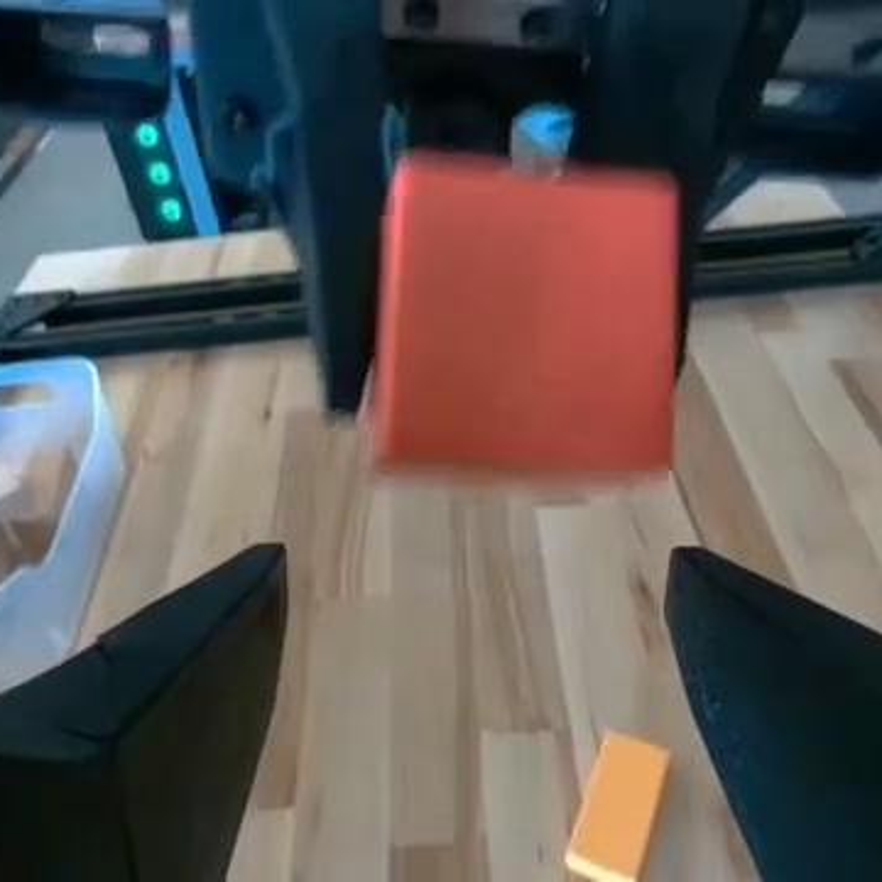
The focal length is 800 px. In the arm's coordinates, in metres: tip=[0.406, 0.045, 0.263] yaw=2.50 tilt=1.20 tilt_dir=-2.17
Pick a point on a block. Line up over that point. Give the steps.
Block: pixel (601, 821)
Going straight down, the gripper lands at: (493, 586)
Error right in the picture ≈ 0.034 m
Error up in the picture ≈ 0.078 m (measured in the arm's xy plane; from this camera angle, the point appears below the landing spot)
Picture right, in the arm's axes = (cos(yaw), sin(yaw)) = (cos(2.50), sin(2.50)) = (-0.801, 0.598)
Picture up, in the arm's axes = (-sin(yaw), cos(yaw)) = (-0.598, -0.801)
Move = error right × picture right + error up × picture up = 0.034 × (-0.801, 0.598) + 0.078 × (-0.598, -0.801) = (-0.074, -0.042) m
New position = tip + move = (0.406, 0.045) + (-0.074, -0.042) = (0.332, 0.003) m
Distance to move = √((-0.074)² + (-0.042)²) = 0.085 m
Lined up to begin with (within 0.02 m)? 0.085 ≥ 0.02, so no
